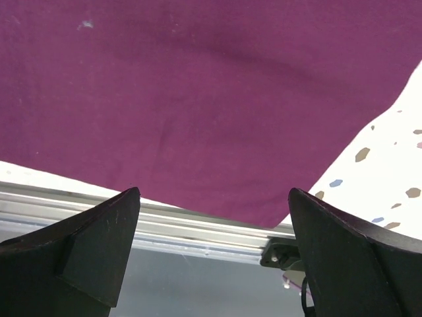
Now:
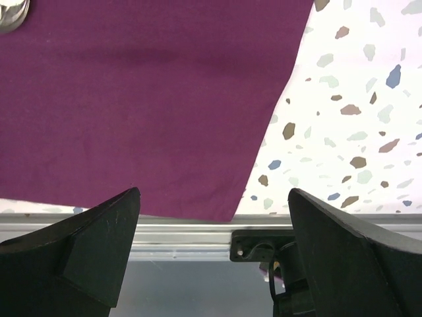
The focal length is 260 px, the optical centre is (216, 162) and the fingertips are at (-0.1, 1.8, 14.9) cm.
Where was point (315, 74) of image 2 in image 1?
[407, 107]
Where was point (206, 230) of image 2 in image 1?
[243, 232]
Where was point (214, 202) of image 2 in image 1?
[266, 209]
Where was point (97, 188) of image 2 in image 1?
[157, 179]
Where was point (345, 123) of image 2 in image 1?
[418, 156]
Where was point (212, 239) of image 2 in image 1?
[246, 242]
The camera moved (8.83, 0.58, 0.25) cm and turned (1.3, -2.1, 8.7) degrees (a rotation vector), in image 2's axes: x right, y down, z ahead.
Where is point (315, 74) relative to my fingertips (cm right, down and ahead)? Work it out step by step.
In image 1: (407, 107)
Lens distortion: small
Corrected for the turn = (407, 107) rotated by (-1.3, 2.1, -8.7) degrees = (410, 82)
Disparity in x = 410 - 315 = 95 px
Pixels from centre = 410 - 216 = 194 px
Depth = (focal length * move right - pixels from centre * move ahead) / disparity = (260 * 8.83 - 194 * 0.25) / 95 = (2295.8 - 48.5) / 95 = 2247.3 / 95 = 23.7 cm
Right of the camera = (x - centre x) * depth / focal length = (315 - 216) * 23.7 / 260 = 9.0 cm
Down from the camera = (y - centre y) * depth / focal length = (74 - 162) * 23.7 / 260 = -8.0 cm
Offset = (right, down, depth) - fingertips = (9.0, -8.0, 23.7) - (-0.1, 1.8, 14.9) = (9.1, -9.8, 8.8) cm
Between the fingers? no
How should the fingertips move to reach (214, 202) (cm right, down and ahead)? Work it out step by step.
In image 1: (266, 209)
Lens distortion: small
Corrected for the turn = (266, 209) rotated by (-1.3, 2.1, -8.7) degrees = (283, 207)
Disparity in x = 283 - 214 = 69 px
Pixels from centre = 283 - 216 = 67 px
Depth = (focal length * move right - pixels from centre * move ahead) / disparity = (260 * 8.83 - 67 * 0.25) / 69 = (2295.8 - 16.75) / 69 = 2279.05 / 69 = 33.0 cm
Right of the camera = (x - centre x) * depth / focal length = (214 - 216) * 33.0 / 260 = -0.3 cm
Down from the camera = (y - centre y) * depth / focal length = (202 - 162) * 33.0 / 260 = 5.1 cm
Offset = (right, down, depth) - fingertips = (-0.3, 5.1, 33.0) - (-0.1, 1.8, 14.9) = (-0.2, 3.3, 18.1) cm
Between the fingers? no
